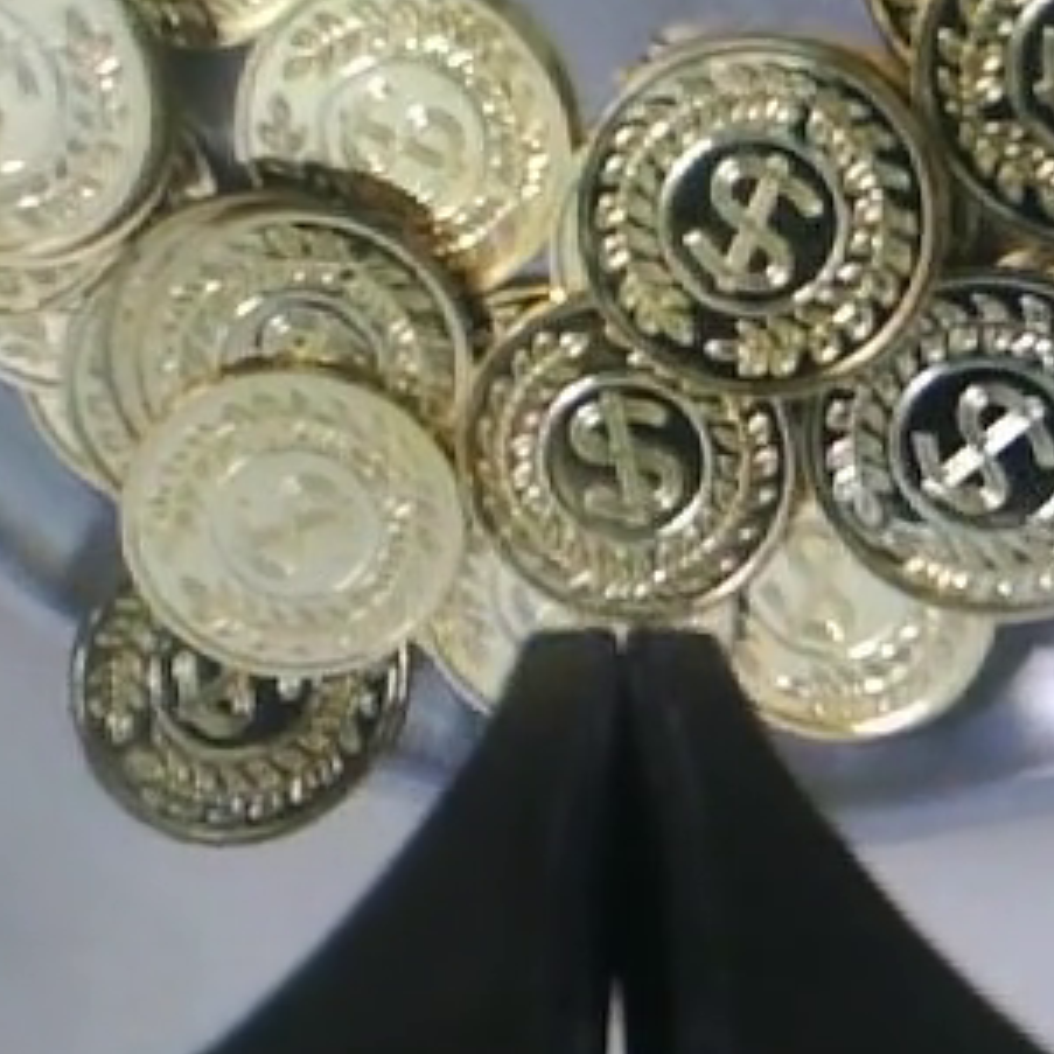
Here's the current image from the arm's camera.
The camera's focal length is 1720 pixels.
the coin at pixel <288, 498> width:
3.3 centimeters
